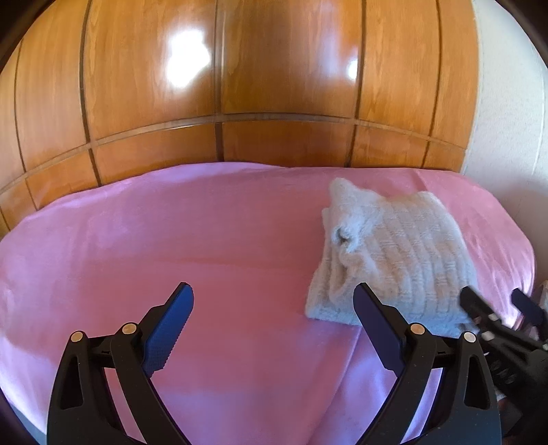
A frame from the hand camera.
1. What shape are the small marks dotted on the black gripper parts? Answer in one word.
Round
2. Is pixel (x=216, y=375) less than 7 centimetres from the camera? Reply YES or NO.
NO
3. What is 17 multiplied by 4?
17 multiplied by 4 is 68.
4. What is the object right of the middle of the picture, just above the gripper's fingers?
It is a folded piece of grey fabric.
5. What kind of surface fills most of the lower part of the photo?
It is a broad surface covered with pink fabric.
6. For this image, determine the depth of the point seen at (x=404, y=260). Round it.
21 centimetres
